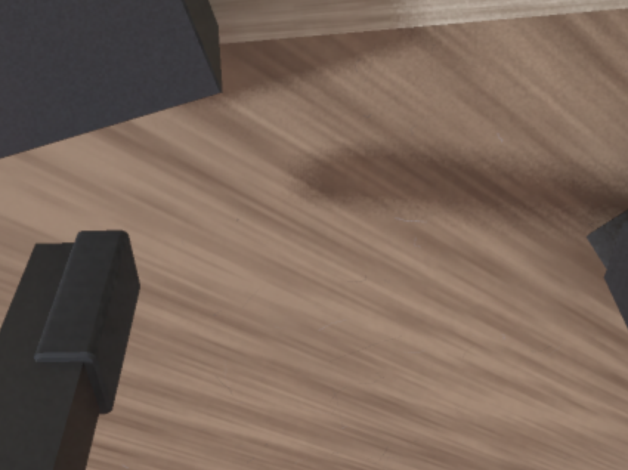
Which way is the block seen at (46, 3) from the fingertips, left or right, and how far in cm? left: 4.9 cm
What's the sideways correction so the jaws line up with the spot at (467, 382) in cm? right: 3.9 cm
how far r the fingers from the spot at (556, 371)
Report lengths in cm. about 13.0 cm
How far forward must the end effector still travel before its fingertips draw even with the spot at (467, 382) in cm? about 4.1 cm
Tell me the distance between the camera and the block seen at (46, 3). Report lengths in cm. about 10.0 cm
